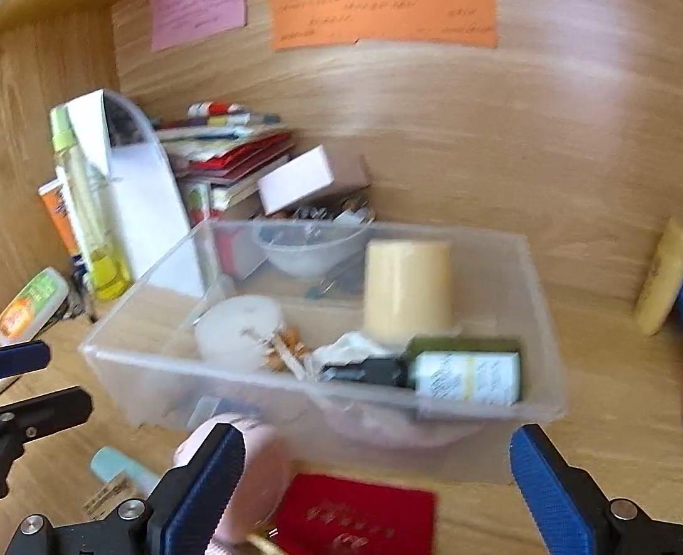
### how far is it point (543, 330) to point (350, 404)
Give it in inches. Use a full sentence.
Point (350, 404) lies at a distance from point (543, 330) of about 4.0 in.

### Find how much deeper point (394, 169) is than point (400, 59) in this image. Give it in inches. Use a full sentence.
Relative to point (400, 59), point (394, 169) is further back by 2.2 in.

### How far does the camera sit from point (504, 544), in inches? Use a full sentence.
The camera's distance to point (504, 544) comes out to 5.8 in.

